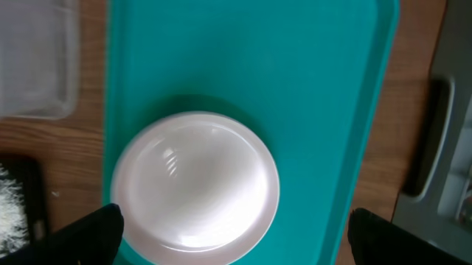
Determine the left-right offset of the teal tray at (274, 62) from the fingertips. Right by 4.4 centimetres.
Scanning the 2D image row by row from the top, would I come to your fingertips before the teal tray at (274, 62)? No.
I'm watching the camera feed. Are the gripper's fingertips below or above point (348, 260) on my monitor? Above.
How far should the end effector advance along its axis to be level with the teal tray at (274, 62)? 21.4 centimetres.
